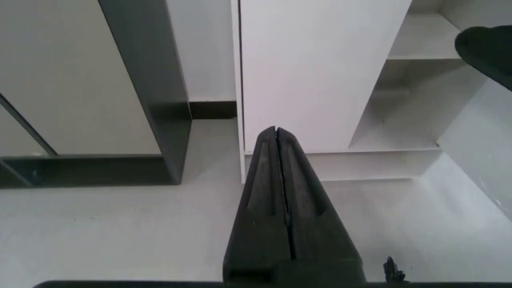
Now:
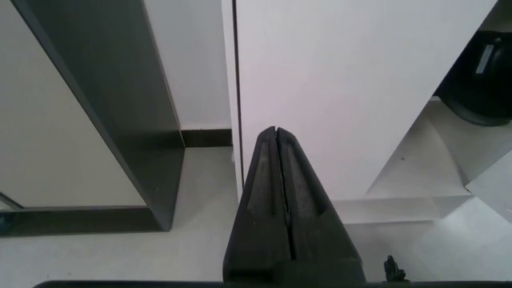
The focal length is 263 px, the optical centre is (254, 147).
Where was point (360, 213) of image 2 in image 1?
[347, 171]
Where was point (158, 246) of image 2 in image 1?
[170, 197]
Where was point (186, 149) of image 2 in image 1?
[193, 120]
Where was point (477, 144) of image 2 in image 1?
[443, 104]
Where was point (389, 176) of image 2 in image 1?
[370, 134]
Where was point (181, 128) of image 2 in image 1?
[189, 100]
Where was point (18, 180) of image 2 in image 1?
[59, 125]
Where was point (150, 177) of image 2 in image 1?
[166, 130]
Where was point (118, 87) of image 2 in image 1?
[144, 46]
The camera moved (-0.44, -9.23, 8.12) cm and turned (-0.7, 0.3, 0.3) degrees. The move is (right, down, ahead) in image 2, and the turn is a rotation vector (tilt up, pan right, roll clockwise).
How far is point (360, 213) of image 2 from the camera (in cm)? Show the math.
Match in image 1: (347, 171)
Lens distortion: small
Without the rotation = (347, 171) rotated by (0.7, -0.3, -0.3) degrees = (345, 167)
Shift in y = 167 - 213 = -46 px
Pixels from centre = 167 - 147 = 20 px
Depth = (focal length · move down - pixels from centre · move ahead) / shift = (263 · (-9.23) - 20 · 8.12) / (-46) = (-2427.49 - 162.4) / (-46) = -2589.89 / (-46) = 56.3 cm
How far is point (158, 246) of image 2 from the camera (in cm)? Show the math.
Match in image 1: (170, 197)
Lens distortion: small
Without the rotation = (170, 197) rotated by (0.7, -0.3, -0.3) degrees = (169, 194)
Shift in y = 194 - 246 = -52 px
Pixels from centre = 194 - 147 = 47 px
Depth = (focal length · move down - pixels from centre · move ahead) / shift = (263 · (-9.23) - 47 · 8.12) / (-52) = (-2427.49 - 381.64) / (-52) = -2809.13 / (-52) = 54.0 cm
